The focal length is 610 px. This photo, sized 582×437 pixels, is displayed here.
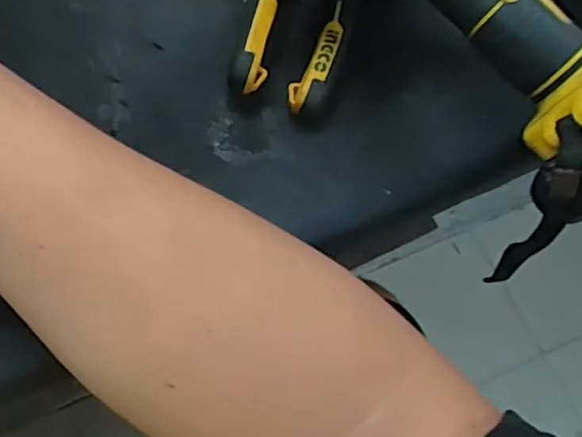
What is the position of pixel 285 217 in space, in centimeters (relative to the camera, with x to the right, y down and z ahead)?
(-0.4, -0.1, 32.0)

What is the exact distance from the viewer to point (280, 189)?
1.069 ft

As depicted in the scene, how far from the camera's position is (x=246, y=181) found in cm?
32.5

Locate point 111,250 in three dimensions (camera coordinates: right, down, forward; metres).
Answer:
(-0.065, 0.011, 0.213)

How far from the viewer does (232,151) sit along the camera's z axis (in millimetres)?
330

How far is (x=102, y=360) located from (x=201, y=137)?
5.43 inches

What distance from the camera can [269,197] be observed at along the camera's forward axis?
323mm

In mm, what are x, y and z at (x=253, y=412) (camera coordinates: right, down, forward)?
(-16, 75, 236)

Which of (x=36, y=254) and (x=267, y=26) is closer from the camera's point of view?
(x=36, y=254)

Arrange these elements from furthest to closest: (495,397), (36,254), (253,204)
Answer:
(495,397), (253,204), (36,254)

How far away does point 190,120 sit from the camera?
1.079 ft

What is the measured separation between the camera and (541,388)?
123.1 cm

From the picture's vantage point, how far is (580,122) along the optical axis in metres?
0.287

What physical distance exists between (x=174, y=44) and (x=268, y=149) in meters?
0.083

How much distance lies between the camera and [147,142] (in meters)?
0.319

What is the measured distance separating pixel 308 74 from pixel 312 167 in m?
0.049

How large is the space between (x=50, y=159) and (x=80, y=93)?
12.6cm

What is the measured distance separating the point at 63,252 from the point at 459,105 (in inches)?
9.22

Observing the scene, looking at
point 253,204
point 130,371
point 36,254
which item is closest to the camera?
point 36,254

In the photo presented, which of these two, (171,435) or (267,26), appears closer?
(171,435)

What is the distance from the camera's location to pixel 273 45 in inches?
13.58

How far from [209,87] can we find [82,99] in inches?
2.81
